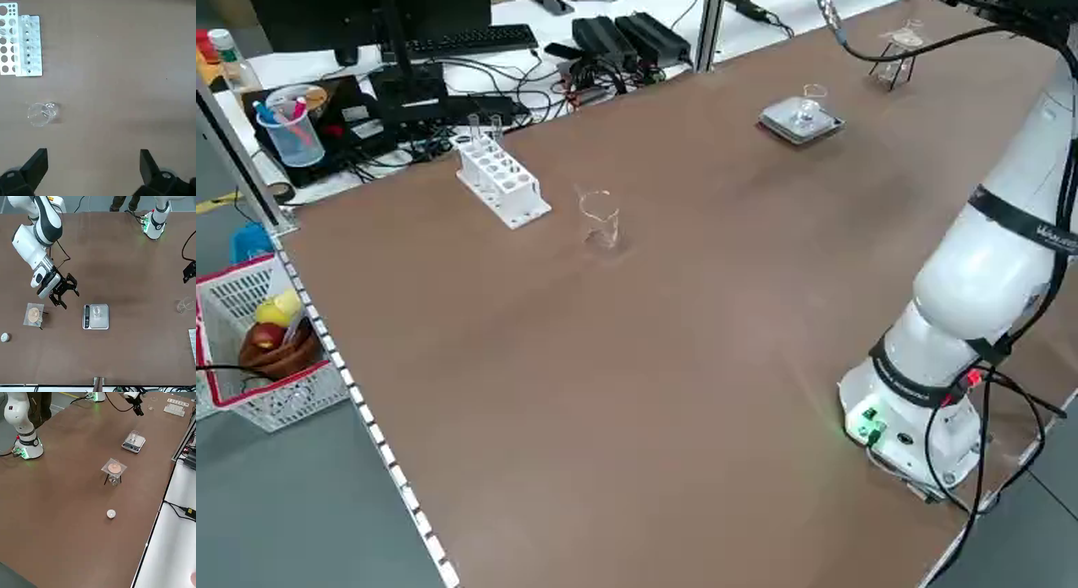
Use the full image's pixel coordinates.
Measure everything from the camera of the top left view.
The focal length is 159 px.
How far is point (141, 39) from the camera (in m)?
0.59
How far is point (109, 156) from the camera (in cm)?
62.3
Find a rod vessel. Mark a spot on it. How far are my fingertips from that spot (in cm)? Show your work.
Where the fingertips would meet: pixel (94, 151), depth: about 15.6 cm
Rod vessel: pixel (42, 114), depth: about 61.9 cm
Ahead = object depth - fingertip depth = 61.9 - 15.6 = 46.3 cm
Right of the fingertips: about -23.0 cm
Down from the fingertips: about 0.4 cm
Straight-line distance = sqrt(ahead^2 + right^2 + down^2) = sqrt(46.3^2 + (-23.0)^2 + 0.4^2) = 51.7 cm
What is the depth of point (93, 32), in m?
0.59
